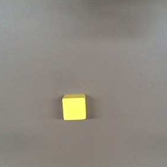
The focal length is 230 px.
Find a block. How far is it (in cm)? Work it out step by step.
Location: (74, 108)
Edges: (62, 107), (86, 106)
Span in pixels = √((86 − 62)² + (107 − 106)²) = 24 px
Real span ≈ 5.2 cm
Depth = focal length × real span / span in pixels = 230 × 5.2 / 24 = 49.8 cm
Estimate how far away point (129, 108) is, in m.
0.548
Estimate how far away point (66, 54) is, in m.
0.527
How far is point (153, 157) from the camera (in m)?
0.571
